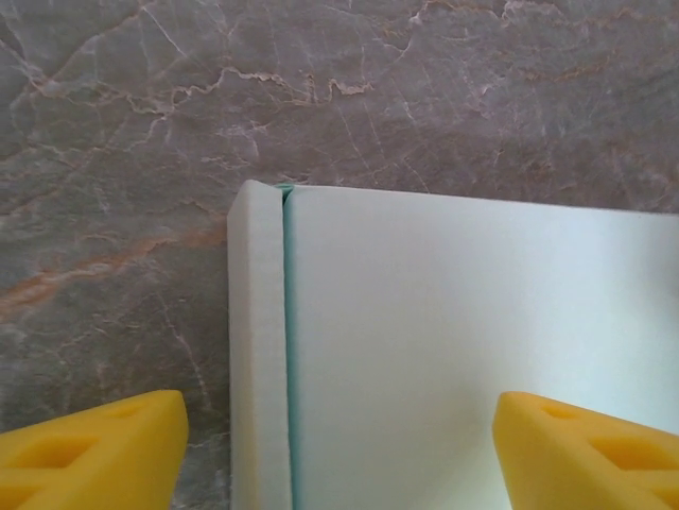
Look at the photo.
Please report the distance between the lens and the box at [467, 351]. Approx. 9.8 cm.
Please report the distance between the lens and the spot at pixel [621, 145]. Approx. 20.1 cm.
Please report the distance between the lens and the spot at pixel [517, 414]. Approx. 8.3 cm.
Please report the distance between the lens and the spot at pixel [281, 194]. Approx. 8.3 cm.
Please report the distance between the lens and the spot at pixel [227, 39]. Approx. 12.3 cm.
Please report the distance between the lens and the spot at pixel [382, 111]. Approx. 14.4 cm.
